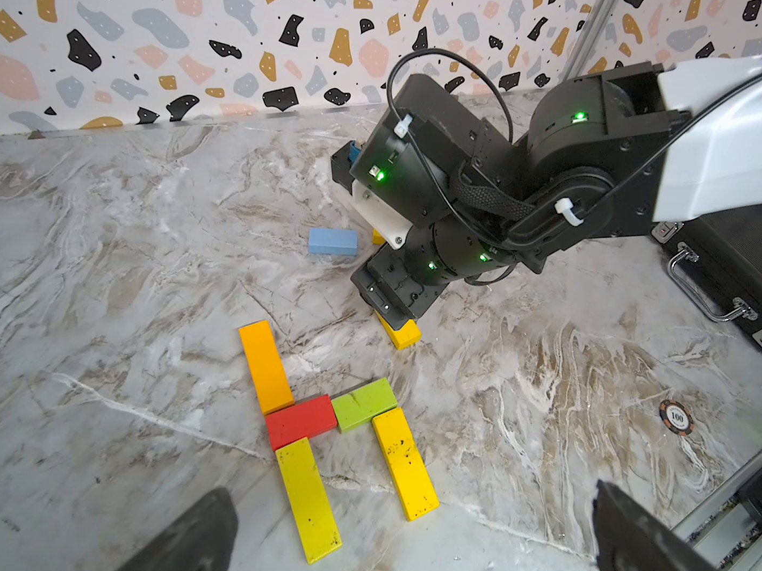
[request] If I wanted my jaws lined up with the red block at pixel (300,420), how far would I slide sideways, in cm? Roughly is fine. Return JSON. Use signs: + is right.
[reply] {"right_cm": -10}
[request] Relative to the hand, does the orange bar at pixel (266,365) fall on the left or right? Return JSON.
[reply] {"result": "left"}
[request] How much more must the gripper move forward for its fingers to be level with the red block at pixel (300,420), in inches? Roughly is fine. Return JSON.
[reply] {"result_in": 7}
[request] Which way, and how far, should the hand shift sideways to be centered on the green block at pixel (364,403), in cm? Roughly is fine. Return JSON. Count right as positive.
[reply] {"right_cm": -5}
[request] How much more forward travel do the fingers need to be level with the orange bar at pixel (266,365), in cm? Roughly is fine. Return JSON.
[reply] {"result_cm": 23}
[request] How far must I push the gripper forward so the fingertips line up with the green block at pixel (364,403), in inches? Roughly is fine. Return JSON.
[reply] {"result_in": 8}
